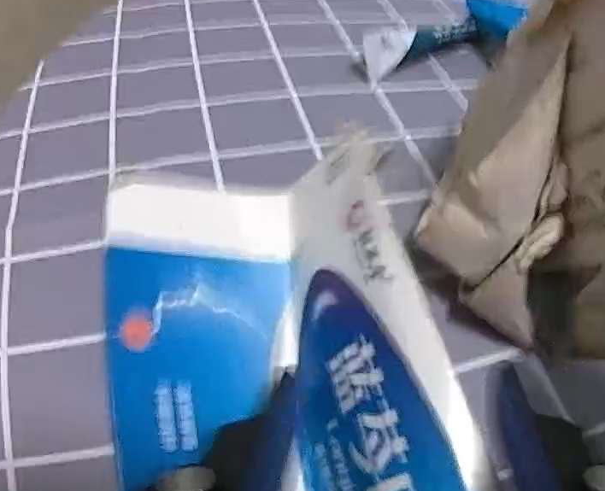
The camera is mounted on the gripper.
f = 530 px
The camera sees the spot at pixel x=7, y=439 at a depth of 118 mm.
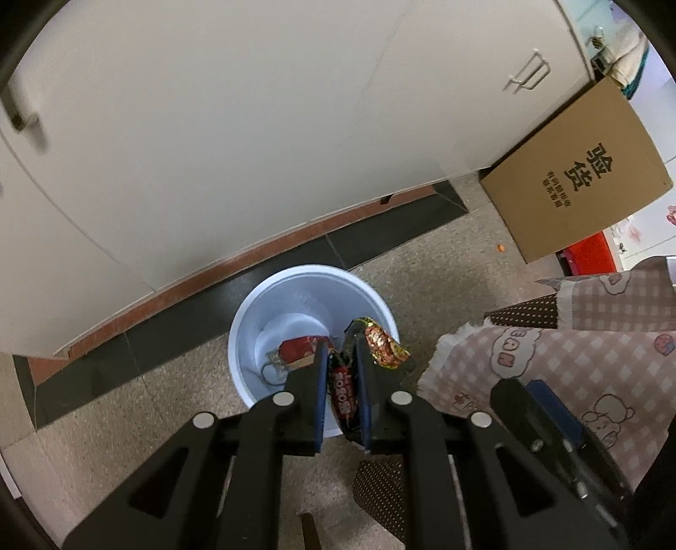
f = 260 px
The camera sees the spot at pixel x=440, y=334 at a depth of 720 mm.
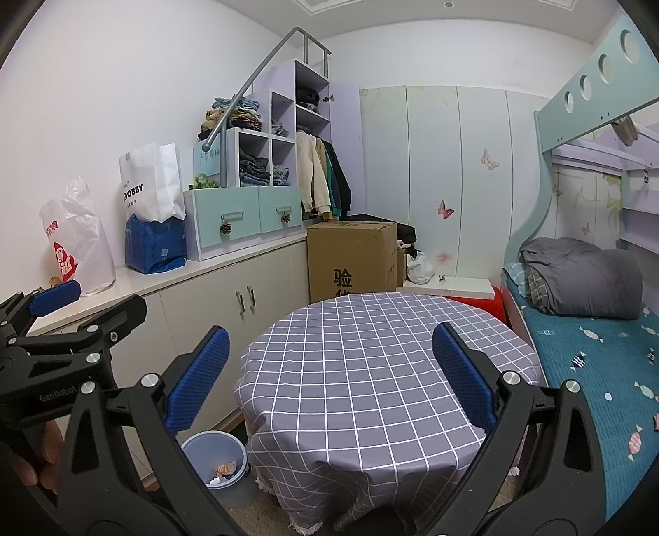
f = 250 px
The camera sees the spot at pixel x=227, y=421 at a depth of 938 mm.
